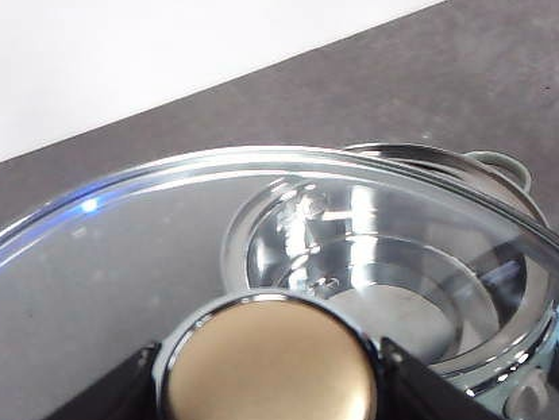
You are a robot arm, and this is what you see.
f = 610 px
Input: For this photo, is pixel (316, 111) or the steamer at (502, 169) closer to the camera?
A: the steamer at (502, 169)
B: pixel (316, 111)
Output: A: the steamer at (502, 169)
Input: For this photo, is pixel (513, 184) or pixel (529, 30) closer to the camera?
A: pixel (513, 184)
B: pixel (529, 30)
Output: A: pixel (513, 184)
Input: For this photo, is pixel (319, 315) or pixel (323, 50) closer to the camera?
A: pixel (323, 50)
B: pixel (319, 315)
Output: B: pixel (319, 315)
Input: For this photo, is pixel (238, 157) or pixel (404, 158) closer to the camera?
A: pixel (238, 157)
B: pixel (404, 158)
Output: A: pixel (238, 157)
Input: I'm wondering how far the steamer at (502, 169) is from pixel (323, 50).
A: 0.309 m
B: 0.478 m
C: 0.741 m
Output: B: 0.478 m
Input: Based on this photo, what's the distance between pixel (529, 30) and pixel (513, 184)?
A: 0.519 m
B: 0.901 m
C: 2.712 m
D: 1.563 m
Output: A: 0.519 m
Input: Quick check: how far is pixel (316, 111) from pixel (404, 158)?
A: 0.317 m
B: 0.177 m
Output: A: 0.317 m
